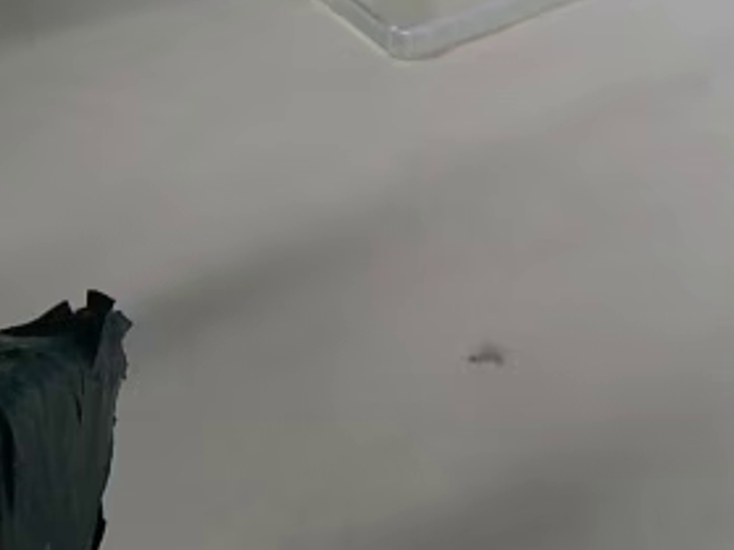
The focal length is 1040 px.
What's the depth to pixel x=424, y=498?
Roughly 0.216 meters.
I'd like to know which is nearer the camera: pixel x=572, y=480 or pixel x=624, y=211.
Pixel x=572, y=480 is closer to the camera.
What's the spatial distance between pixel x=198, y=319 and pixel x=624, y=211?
Somewhere around 0.120 meters.
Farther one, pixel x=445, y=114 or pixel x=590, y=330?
Pixel x=445, y=114 is further away.
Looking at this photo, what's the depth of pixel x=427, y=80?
0.327 meters or so.
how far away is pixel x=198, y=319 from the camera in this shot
Maybe 0.248 meters.
